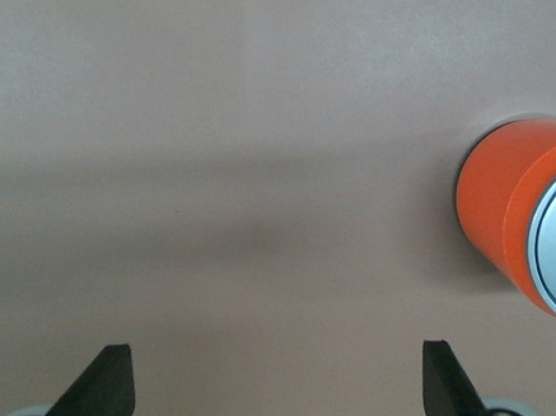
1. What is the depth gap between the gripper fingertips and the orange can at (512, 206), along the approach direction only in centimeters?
About 27.1 centimeters.
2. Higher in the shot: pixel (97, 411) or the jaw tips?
The jaw tips.
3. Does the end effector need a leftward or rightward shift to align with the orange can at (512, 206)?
Right.
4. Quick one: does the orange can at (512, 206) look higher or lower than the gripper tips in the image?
Higher.
